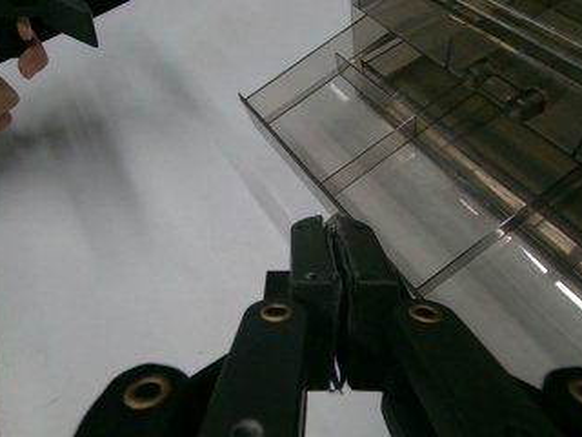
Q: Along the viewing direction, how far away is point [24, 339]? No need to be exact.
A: Its depth is about 25 cm.
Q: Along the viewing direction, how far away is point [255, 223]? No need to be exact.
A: That's 26 cm.
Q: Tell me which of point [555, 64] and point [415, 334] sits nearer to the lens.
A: It's point [415, 334].
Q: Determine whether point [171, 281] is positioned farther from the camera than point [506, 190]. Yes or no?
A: Yes.
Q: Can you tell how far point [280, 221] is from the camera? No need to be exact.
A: Its depth is about 25 cm.
